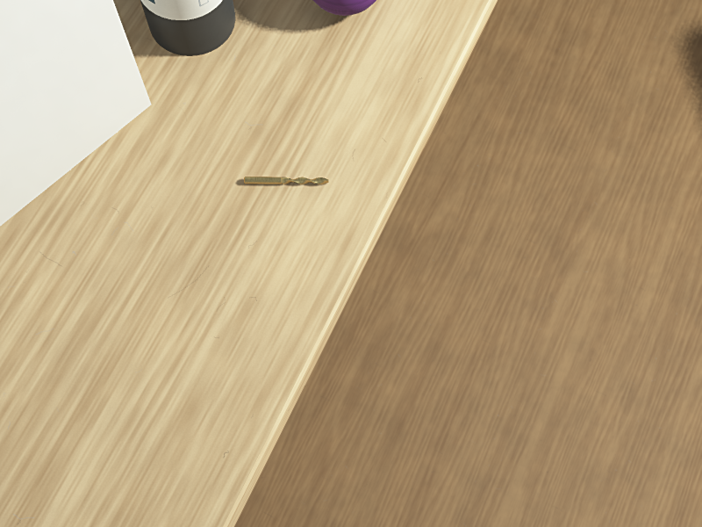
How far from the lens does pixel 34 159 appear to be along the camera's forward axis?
537 millimetres

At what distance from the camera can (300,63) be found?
23.81 inches

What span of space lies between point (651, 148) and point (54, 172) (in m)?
1.218

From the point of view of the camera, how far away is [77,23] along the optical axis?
480 mm

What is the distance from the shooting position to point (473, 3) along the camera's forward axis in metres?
0.625

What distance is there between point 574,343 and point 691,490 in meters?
0.276

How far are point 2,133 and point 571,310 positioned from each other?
43.20 inches

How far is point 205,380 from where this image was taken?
0.525 metres

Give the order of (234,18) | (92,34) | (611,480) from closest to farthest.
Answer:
(92,34), (234,18), (611,480)

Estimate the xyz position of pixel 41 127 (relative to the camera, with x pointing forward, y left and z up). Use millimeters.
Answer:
(520, 181, 79)

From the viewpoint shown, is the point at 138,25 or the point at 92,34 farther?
the point at 138,25

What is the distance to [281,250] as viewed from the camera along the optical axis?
0.556 m

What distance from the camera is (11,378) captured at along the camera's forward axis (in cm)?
52.4

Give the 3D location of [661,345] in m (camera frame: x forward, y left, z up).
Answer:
(1.415, -0.495, -0.131)

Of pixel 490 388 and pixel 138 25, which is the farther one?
pixel 490 388

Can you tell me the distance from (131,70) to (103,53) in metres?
0.034

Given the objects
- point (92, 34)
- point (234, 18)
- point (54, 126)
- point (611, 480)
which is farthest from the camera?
point (611, 480)

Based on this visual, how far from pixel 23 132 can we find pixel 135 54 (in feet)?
0.405

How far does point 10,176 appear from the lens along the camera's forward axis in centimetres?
53.0

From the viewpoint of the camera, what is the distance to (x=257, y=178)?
56.8 centimetres

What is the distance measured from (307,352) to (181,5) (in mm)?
230

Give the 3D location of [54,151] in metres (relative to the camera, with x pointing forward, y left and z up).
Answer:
(0.546, 0.182, 0.069)

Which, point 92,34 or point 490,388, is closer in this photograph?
point 92,34
